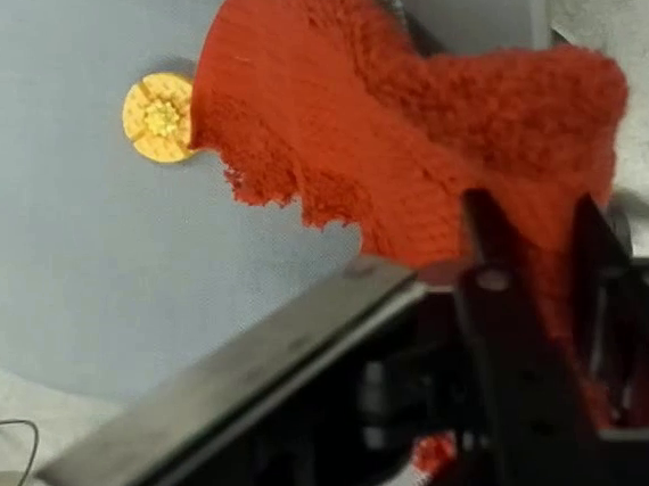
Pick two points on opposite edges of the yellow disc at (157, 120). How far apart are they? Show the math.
Real size ≈ 7.0 cm
Opposite edges: (156, 73), (158, 161)
Apparent size = √((158 − 156)² + (161 − 73)²) = 88 px
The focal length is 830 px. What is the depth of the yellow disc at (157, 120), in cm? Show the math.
Distance = focal length × real size / apparent size = 830 × 7.0 / 88 = 66.0 cm
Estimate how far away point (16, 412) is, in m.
1.319
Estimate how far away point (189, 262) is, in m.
0.697
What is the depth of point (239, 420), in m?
0.093
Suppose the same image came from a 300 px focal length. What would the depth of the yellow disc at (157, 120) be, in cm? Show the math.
Distance = focal length × real size / apparent size = 300 × 7.0 / 88 = 23.9 cm
